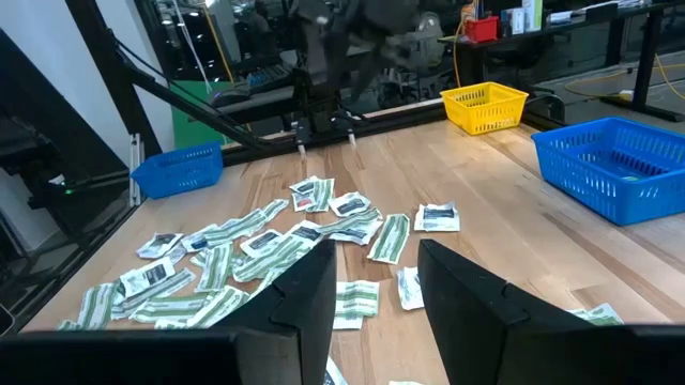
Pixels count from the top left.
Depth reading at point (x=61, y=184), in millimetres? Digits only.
734
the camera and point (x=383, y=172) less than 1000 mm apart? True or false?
true
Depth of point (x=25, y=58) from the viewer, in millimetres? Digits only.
2494
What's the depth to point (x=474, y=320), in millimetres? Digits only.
69
